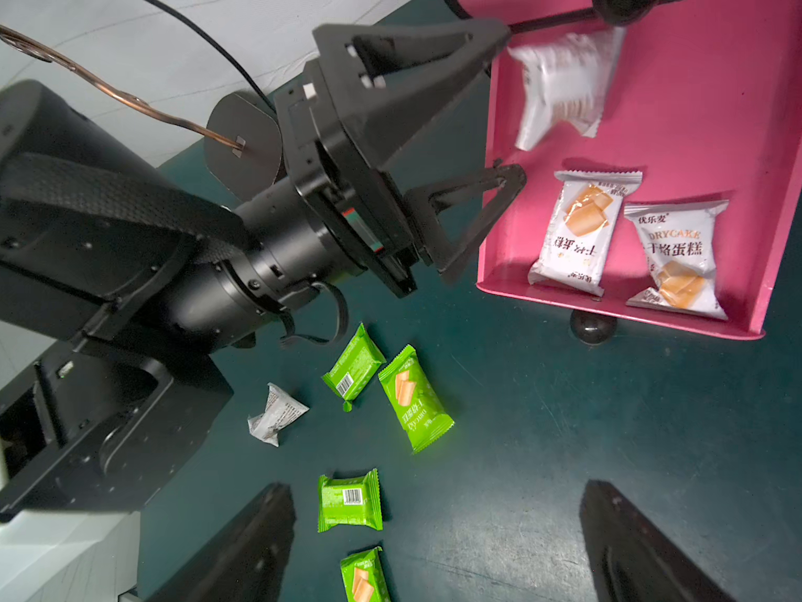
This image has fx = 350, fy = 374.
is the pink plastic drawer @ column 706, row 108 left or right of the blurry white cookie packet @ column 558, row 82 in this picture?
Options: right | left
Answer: right
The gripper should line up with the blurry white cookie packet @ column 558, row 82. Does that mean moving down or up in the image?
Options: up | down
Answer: up
